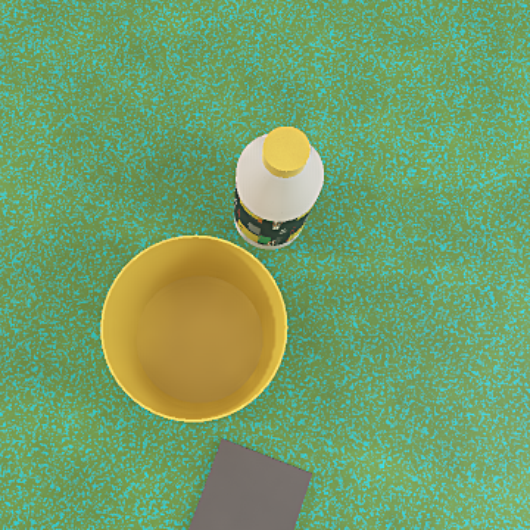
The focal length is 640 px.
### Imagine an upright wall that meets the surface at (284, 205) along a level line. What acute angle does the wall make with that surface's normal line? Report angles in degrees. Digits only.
60

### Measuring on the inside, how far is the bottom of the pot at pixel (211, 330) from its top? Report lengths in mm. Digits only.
102

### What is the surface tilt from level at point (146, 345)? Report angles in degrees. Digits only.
0

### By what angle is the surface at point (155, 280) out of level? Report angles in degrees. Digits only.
82

